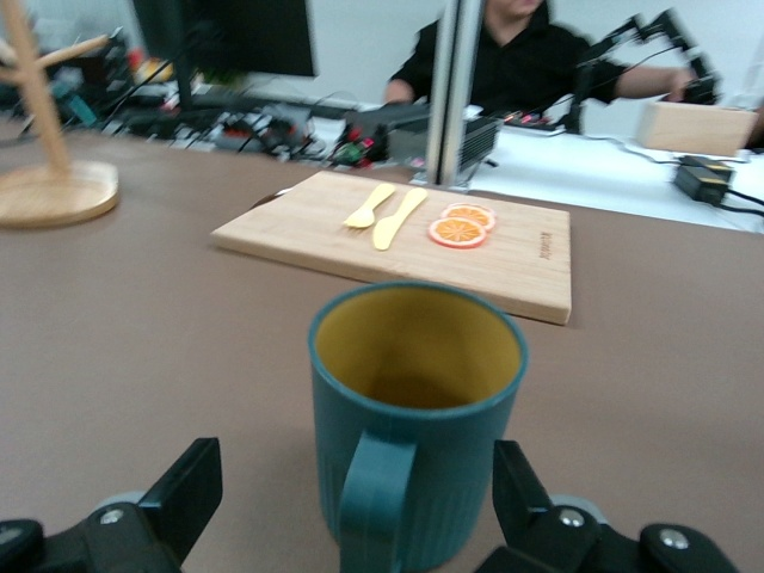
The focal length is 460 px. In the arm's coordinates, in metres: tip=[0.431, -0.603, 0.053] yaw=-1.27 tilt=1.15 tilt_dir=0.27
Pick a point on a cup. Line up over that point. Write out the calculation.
Cup: pixel (418, 418)
Going straight down, the gripper lands at: (356, 466)
Offset right in the image ≈ 0.019 m
Offset up in the image ≈ -0.007 m, ignoring height (the point only appears above the landing spot because of the viewpoint)
Image right, in the arm's axes = (cos(yaw), sin(yaw)) = (cos(-1.27), sin(-1.27)) = (0.296, -0.955)
Image up, in the arm's axes = (-sin(yaw), cos(yaw)) = (0.955, 0.296)
Move = offset right * image right + offset up * image up = 0.019 * (0.296, -0.955) + (-0.007) * (0.955, 0.296) = (-0.001, -0.020) m
Goal = tip + move = (0.431, -0.603) + (-0.001, -0.020) = (0.430, -0.623) m
Distance to move = sqrt((-0.001)^2 + (-0.020)^2) = 0.02002 m
Lined up already (within 0.02 m)? 0.02002 >= 0.02, so no
